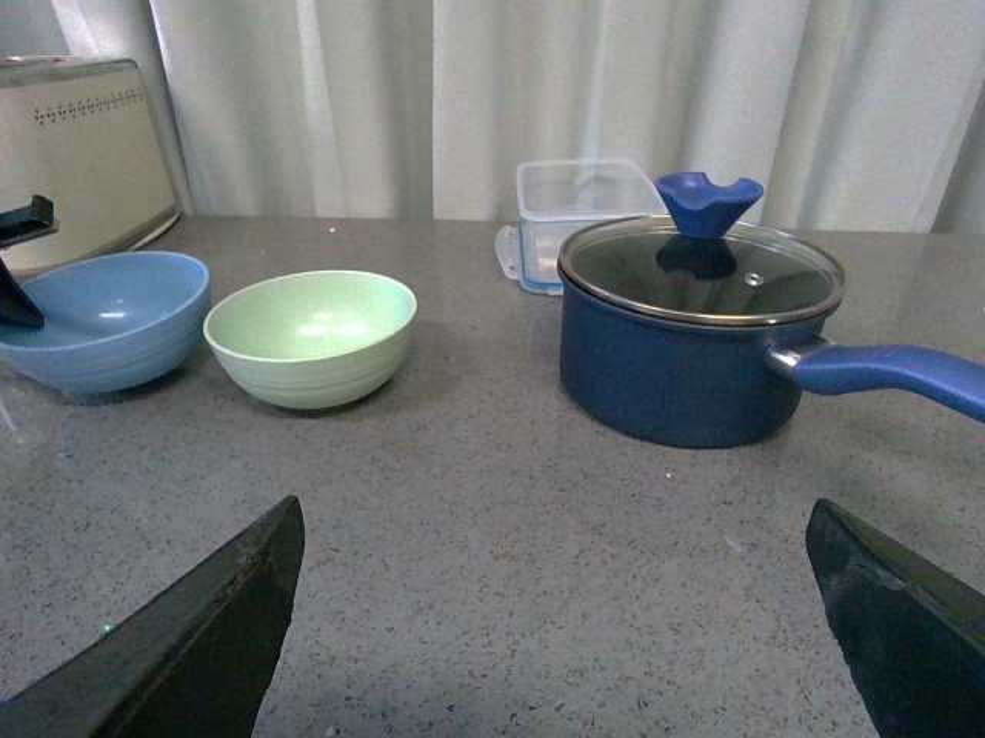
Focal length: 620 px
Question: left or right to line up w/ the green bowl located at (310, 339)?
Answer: left

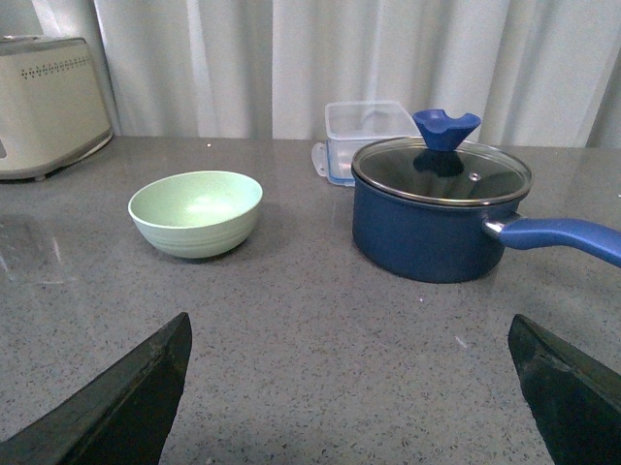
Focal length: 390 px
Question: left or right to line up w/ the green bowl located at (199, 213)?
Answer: left

